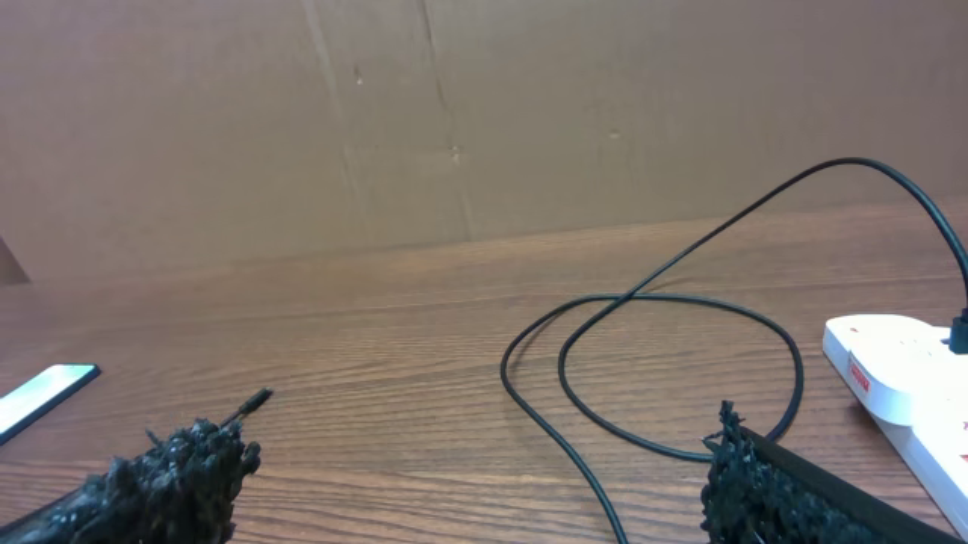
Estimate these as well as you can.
Query: Distance from the jaw tips to the connector at (959, 327) along the approach axis, in millimetres? A rough figure will do.
Result: 146 millimeters
Query: lateral offset of the connector at (959, 327) from the gripper fingers, in millimetres? A rough figure will do.
Result: right: 246 millimeters
